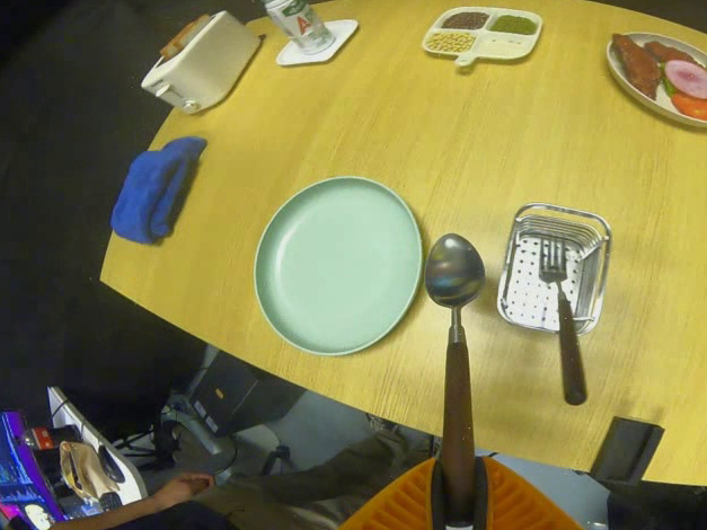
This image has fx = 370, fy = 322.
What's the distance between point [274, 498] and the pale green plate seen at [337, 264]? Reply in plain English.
Looks like 38.7cm.
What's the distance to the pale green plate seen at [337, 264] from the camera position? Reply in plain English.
42.2cm, roughly.
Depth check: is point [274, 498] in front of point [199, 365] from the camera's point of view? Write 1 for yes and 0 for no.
1
